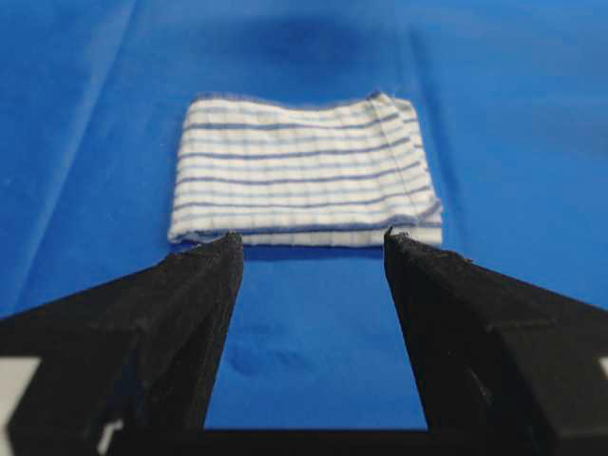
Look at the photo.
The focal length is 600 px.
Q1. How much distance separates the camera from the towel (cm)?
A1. 44.5

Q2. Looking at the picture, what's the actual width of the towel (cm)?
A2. 18.3

